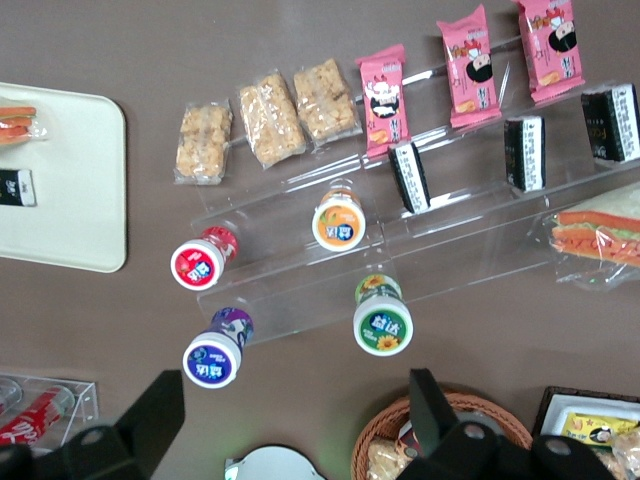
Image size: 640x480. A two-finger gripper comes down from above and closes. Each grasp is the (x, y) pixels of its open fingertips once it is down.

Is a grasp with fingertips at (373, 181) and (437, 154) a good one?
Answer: Yes

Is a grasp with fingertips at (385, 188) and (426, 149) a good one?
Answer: Yes

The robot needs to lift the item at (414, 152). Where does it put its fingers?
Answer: [[385, 183], [429, 169]]

